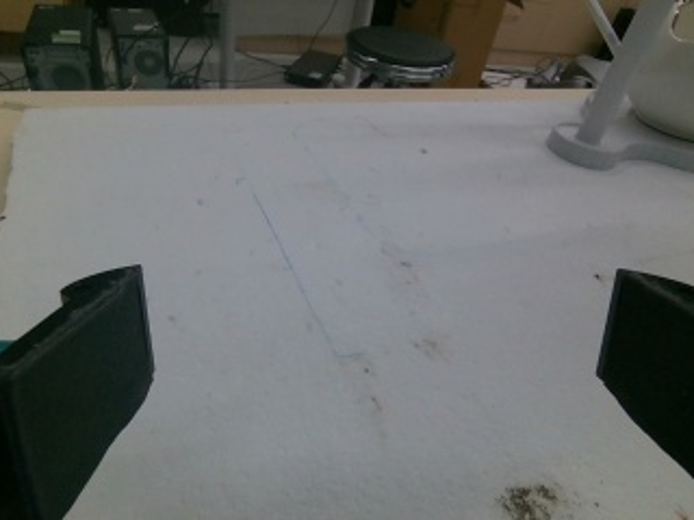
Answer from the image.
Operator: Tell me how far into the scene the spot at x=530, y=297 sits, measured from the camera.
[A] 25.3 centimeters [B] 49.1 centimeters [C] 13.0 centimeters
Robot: A
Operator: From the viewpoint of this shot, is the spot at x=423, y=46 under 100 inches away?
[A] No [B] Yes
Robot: B
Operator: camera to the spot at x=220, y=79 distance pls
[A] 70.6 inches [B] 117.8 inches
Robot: A
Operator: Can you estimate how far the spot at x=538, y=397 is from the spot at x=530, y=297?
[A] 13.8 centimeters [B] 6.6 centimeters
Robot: B
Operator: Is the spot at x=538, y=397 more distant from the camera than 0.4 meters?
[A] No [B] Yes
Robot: A
